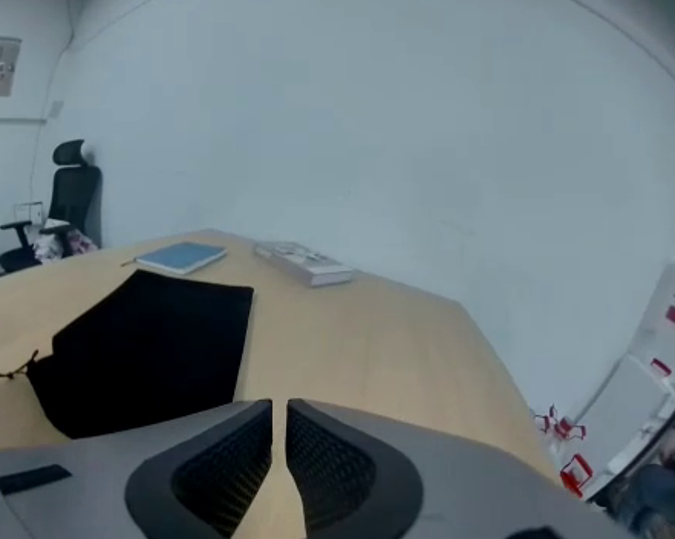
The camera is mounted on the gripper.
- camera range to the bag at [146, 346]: 21.1 centimeters
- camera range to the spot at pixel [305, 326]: 37.1 centimeters
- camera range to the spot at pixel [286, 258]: 60.0 centimeters
